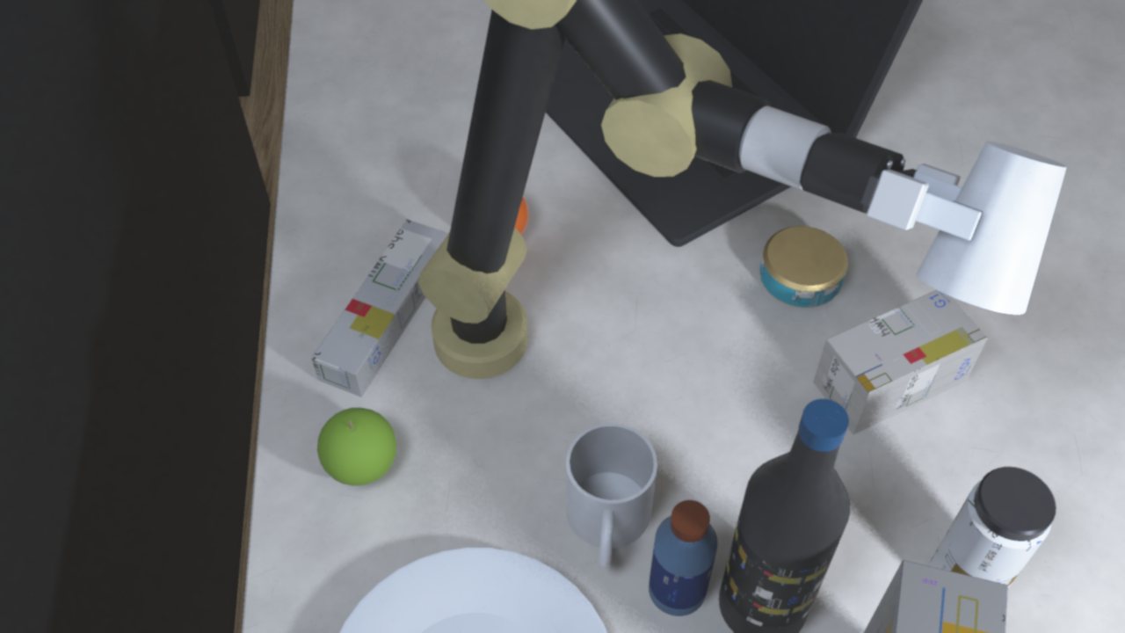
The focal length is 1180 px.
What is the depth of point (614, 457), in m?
1.056
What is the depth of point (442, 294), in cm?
105.8
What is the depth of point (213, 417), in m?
1.783
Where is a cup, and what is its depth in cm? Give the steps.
Position in the image: (999, 232)
Opposite edges: (967, 301), (1018, 149)
Size in the image = sqrt((1018 - 967)**2 + (301 - 149)**2) = 160 px
Real size ~ 9.8 cm
Distance = focal length * real size / size in the image = 1180 * 9.8 / 160 = 72.3 cm
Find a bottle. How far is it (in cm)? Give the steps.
Position in the image: (787, 528)
Opposite edges: (742, 505), (843, 532)
Size in the image = sqrt((843 - 742)**2 + (532 - 505)**2) = 105 px
Real size ~ 7.3 cm
Distance = focal length * real size / size in the image = 1180 * 7.3 / 105 = 82.0 cm
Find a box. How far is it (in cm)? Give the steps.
Position in the image: (899, 359)
Opposite edges: (824, 394), (974, 322)
Size in the image = sqrt((974 - 824)**2 + (394 - 322)**2) = 166 px
Real size ~ 15.1 cm
Distance = focal length * real size / size in the image = 1180 * 15.1 / 166 = 107.3 cm
